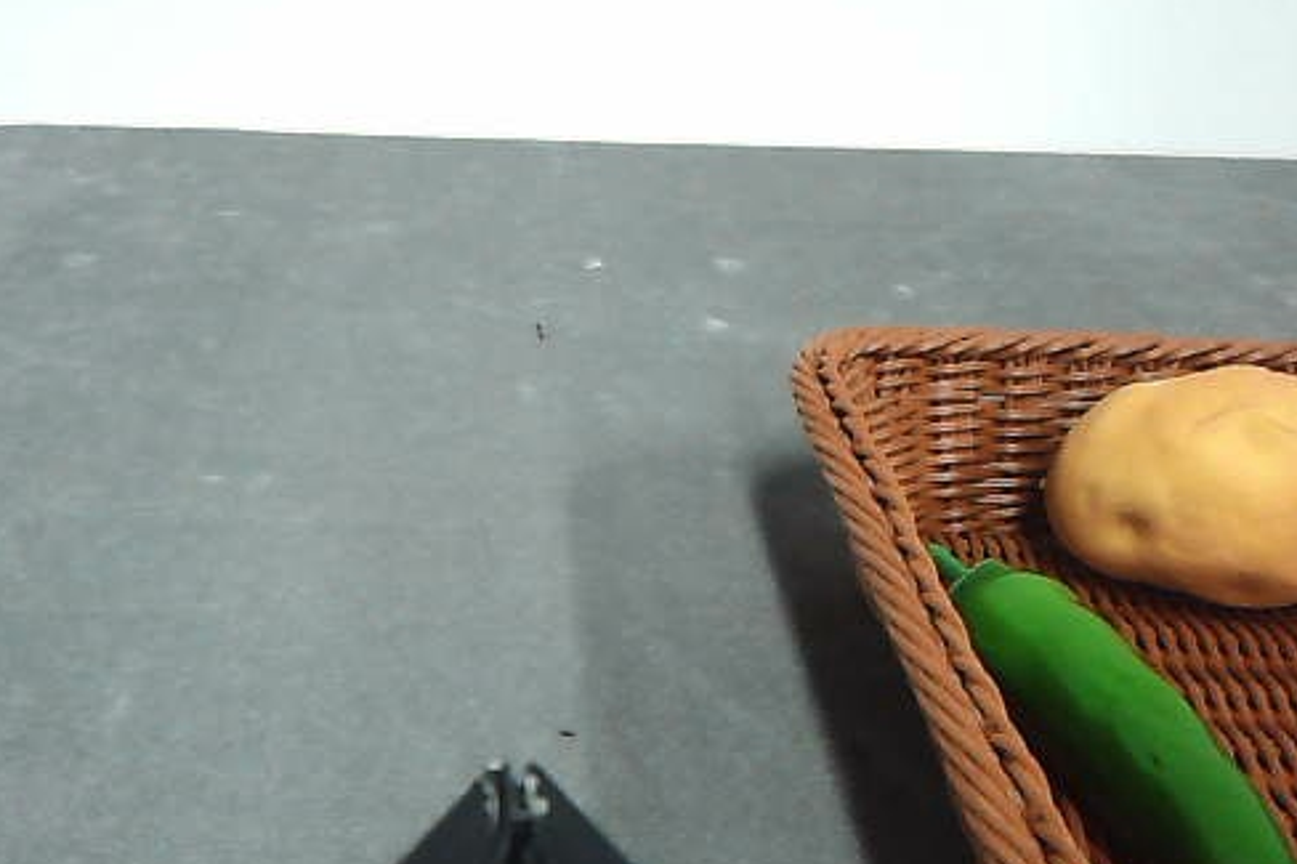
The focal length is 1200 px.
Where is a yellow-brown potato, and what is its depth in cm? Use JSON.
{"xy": [1194, 482], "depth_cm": 30.8}
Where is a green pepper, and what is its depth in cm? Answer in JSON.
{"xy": [1141, 761], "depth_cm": 25.0}
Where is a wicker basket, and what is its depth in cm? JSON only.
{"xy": [934, 426], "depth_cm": 36.7}
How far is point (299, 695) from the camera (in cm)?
31.2
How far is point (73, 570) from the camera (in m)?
0.353
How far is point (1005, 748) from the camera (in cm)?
22.2
